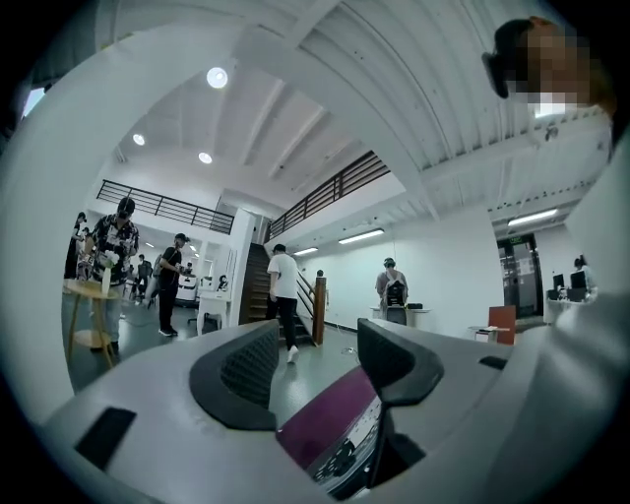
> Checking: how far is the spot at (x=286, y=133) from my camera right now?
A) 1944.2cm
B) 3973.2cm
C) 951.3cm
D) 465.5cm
D) 465.5cm
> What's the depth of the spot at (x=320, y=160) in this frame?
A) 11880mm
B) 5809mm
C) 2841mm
B) 5809mm
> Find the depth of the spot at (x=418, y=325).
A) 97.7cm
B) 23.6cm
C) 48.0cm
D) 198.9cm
D) 198.9cm
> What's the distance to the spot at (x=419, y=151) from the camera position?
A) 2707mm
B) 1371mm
B) 1371mm
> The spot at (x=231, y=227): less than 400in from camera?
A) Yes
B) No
A) Yes
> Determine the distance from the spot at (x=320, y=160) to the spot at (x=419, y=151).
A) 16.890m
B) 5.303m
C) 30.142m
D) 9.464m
B) 5.303m
